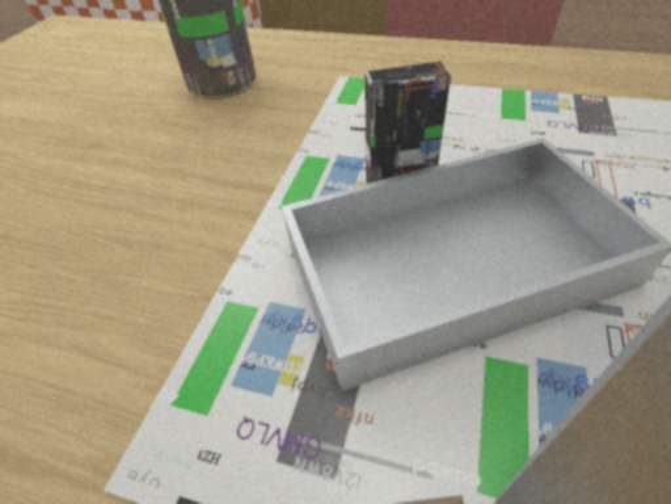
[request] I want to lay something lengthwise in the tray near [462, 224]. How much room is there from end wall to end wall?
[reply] 17.9 centimeters
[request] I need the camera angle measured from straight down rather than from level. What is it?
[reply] 42 degrees
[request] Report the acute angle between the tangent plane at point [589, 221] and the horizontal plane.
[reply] 89 degrees
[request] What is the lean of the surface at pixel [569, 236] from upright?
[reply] 90 degrees
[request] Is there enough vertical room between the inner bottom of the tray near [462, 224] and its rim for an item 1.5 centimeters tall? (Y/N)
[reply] Y
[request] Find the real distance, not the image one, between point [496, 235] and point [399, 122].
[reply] 9.7 centimeters
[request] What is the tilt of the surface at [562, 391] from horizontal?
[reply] 0 degrees
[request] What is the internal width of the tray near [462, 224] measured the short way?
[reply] 10.1 centimeters
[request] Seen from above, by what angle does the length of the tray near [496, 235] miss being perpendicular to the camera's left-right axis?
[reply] 75 degrees
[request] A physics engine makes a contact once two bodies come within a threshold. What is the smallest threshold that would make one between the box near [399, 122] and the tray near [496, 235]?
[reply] 1.5 centimeters
